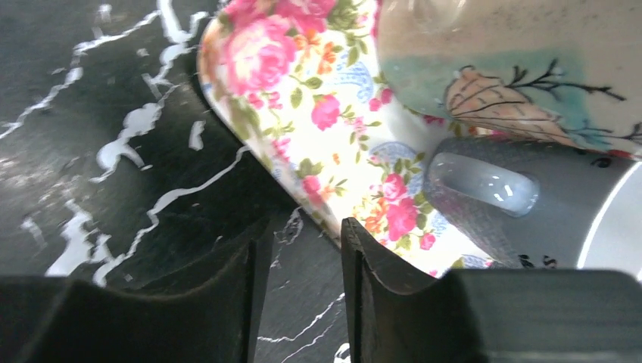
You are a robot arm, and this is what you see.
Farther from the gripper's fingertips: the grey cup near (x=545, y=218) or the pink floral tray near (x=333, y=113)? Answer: the grey cup
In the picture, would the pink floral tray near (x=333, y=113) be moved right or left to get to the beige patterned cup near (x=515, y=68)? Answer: right
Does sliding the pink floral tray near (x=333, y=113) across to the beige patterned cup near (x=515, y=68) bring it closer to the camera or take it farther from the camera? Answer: closer
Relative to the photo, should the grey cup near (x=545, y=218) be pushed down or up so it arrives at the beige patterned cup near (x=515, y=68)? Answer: up
